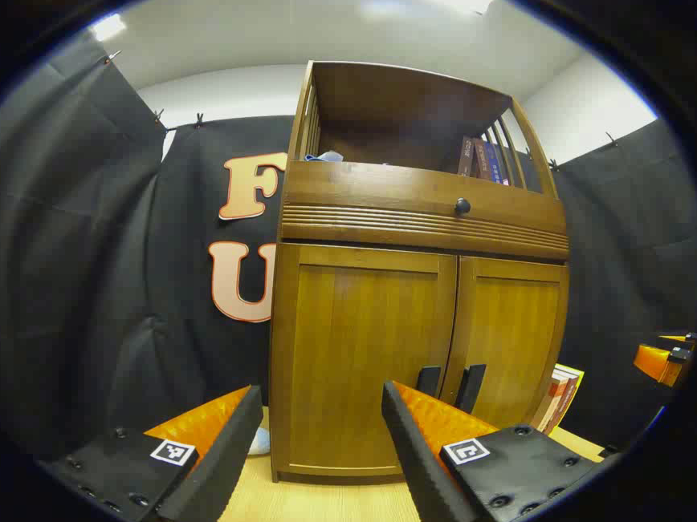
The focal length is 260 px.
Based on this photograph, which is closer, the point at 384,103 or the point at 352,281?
the point at 352,281

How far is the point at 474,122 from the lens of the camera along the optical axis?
723mm

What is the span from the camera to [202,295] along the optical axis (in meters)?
0.853

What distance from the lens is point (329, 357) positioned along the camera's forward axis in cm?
35.1

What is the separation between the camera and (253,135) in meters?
0.956

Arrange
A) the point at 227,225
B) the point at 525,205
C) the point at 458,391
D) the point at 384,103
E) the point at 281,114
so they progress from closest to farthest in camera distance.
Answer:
the point at 458,391, the point at 525,205, the point at 384,103, the point at 227,225, the point at 281,114

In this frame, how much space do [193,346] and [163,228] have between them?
0.553m

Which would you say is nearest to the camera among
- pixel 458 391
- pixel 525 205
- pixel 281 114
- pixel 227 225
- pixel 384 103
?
pixel 458 391

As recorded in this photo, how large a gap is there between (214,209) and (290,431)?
2.950 feet

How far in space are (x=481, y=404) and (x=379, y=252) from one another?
0.351 m

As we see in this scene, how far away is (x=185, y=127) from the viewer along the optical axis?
908 millimetres

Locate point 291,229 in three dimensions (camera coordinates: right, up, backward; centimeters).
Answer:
(-8.4, 5.3, -37.1)

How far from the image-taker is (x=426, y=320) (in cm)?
36.3

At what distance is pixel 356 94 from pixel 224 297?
0.928 metres

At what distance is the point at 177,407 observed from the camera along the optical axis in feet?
2.370

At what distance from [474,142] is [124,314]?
135.3 cm

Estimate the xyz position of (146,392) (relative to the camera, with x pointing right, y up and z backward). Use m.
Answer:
(-0.752, -0.569, -0.623)

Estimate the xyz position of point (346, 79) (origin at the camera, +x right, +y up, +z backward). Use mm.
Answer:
(15, 631, -601)

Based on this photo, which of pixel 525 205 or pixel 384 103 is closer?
pixel 525 205

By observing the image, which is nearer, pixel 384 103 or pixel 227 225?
pixel 384 103

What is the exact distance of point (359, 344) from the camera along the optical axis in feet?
1.166

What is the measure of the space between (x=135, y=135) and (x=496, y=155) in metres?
1.388

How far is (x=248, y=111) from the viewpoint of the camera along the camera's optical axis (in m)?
1.026
